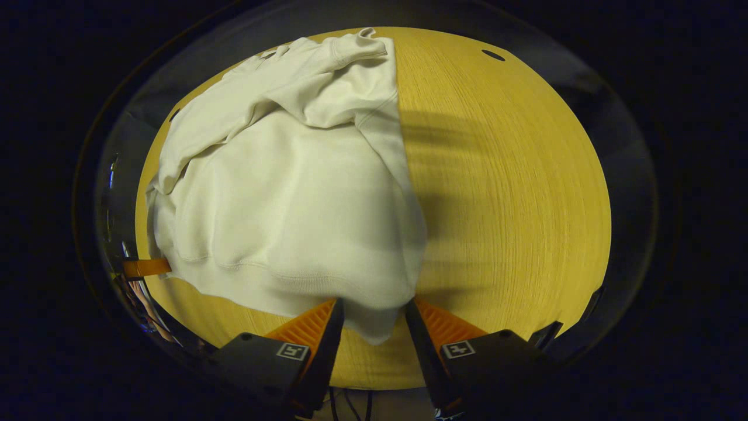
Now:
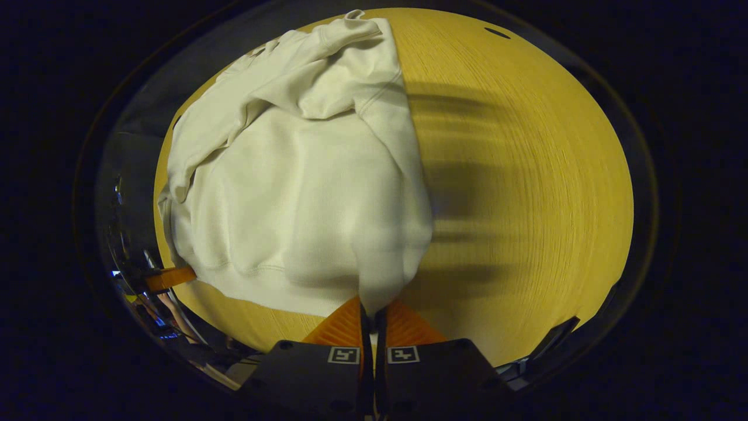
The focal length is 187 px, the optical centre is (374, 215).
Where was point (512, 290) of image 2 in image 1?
[489, 293]
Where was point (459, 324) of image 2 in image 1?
hidden
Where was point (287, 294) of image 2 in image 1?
[267, 293]
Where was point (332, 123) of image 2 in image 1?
[332, 132]
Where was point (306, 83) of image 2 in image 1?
[313, 93]
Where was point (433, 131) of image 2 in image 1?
[419, 147]
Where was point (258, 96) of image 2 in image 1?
[271, 97]
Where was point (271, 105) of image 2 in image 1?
[278, 108]
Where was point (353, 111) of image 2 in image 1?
[352, 123]
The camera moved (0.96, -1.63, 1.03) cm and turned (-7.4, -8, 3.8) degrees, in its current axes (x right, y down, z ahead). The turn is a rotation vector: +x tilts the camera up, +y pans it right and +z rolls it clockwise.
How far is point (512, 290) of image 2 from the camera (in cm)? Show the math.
In image 1: (489, 293)
Lens distortion: too large to triangulate
Depth by eye ≈ 11.4 cm
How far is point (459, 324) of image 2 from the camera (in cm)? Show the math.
In image 1: hidden, so can't triangulate
Depth by eye ≈ 12.3 cm
